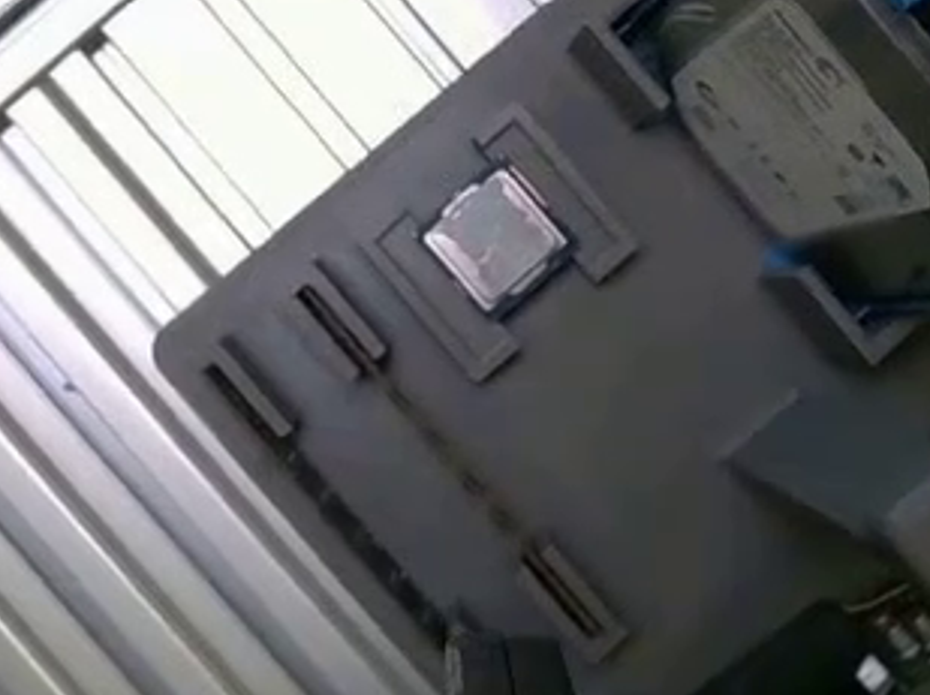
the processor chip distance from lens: 36 centimeters
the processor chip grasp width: 3 centimeters
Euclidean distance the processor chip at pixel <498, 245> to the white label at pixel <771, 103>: 9 centimeters
